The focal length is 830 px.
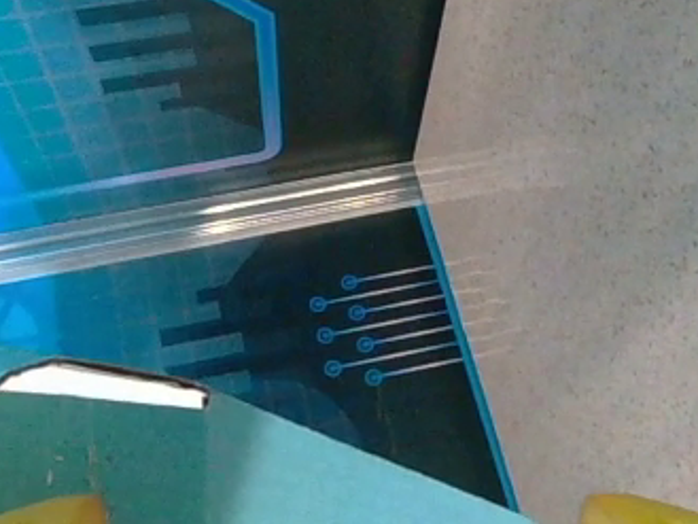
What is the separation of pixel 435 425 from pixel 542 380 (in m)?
0.25

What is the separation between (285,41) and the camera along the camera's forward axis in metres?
0.72

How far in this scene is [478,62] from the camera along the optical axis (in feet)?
2.06

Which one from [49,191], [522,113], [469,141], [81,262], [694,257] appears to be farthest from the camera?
[81,262]

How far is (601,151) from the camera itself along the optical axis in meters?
0.46

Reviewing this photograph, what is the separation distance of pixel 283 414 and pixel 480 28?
43.9 cm

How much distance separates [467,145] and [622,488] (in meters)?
0.31

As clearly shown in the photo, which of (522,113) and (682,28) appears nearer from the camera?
(682,28)

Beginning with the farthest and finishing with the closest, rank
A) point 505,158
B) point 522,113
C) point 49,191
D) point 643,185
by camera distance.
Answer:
1. point 49,191
2. point 505,158
3. point 522,113
4. point 643,185

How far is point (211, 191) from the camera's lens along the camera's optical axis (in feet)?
3.00

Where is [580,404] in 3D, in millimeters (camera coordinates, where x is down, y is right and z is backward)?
(95, 154, -562)

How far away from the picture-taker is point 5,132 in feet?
2.45

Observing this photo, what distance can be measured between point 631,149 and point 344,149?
49.6 cm

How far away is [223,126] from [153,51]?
13.0cm

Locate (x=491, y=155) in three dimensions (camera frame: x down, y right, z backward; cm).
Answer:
(-8.2, 10.9, -64.1)

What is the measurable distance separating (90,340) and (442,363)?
37.3cm

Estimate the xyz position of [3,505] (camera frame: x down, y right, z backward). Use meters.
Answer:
(0.028, -0.039, -0.094)

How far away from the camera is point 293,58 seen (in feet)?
2.43

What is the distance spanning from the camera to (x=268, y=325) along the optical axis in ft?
2.92

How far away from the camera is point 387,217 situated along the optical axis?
0.95 metres

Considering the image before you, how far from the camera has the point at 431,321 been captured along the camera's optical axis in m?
0.90

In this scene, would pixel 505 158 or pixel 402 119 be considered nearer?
pixel 505 158

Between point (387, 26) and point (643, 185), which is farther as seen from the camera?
point (387, 26)
